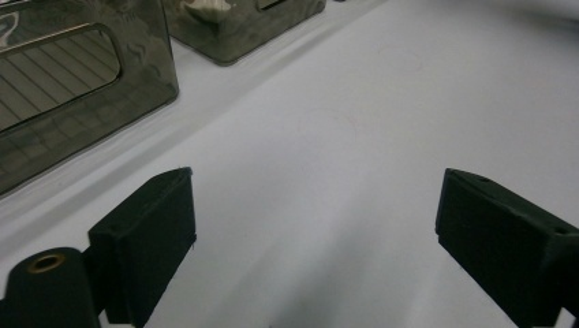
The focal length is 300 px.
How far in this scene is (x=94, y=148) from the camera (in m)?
0.166

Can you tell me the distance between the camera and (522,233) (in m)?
0.064

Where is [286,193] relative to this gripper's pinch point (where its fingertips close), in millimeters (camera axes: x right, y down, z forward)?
(-12, 9, 50)

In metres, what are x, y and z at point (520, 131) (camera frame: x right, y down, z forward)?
(0.175, -0.024, 0.222)

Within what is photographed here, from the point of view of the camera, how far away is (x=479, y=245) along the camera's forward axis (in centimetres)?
7.6

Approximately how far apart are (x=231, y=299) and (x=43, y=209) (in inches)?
3.98

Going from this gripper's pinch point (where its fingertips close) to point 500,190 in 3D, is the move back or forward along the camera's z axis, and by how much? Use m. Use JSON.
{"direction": "back", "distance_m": 0.037}

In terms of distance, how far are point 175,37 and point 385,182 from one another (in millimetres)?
196

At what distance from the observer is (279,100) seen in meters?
0.211

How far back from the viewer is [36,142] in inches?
5.50

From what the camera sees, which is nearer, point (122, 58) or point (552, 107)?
point (122, 58)

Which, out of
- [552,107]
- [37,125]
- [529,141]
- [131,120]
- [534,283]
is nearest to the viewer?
[534,283]

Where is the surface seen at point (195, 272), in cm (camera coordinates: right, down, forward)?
(-4.2, 4.8, 13.2)

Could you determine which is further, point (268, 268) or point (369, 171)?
point (369, 171)

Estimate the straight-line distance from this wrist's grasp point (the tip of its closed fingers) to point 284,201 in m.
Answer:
0.050

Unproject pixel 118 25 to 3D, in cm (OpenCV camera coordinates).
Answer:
(-8.1, -6.6, 14.0)

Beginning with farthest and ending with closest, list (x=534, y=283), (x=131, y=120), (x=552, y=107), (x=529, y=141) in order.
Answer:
1. (x=552, y=107)
2. (x=529, y=141)
3. (x=131, y=120)
4. (x=534, y=283)

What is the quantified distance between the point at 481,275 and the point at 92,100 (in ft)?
0.586

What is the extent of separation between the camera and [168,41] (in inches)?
6.59

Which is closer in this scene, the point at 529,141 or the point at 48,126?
the point at 48,126

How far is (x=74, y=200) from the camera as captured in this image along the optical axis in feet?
0.480

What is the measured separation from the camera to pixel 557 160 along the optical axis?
0.679 feet

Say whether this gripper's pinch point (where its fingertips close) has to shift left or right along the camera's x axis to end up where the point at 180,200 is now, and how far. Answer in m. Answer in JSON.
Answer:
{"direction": "left", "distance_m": 0.041}

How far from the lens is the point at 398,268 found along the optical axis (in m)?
0.145

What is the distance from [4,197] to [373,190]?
0.188m

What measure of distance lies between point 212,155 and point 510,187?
0.612 ft

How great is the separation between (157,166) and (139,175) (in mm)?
10
